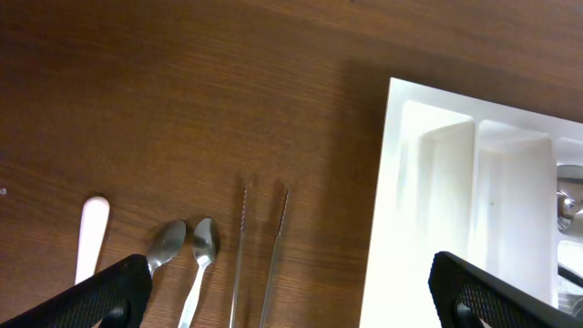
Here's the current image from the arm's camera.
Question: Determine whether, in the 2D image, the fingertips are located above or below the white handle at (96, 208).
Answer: Below

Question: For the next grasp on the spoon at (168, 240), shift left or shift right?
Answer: Left

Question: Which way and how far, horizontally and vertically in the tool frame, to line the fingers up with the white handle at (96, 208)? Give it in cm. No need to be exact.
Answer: Left: 18 centimetres / down: 8 centimetres

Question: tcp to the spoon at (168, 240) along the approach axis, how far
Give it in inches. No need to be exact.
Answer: Approximately 5 inches

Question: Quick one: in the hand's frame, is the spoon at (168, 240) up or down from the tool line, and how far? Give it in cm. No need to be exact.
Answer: Down: 11 centimetres

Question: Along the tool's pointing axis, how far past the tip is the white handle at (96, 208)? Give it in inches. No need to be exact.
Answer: Approximately 6 inches

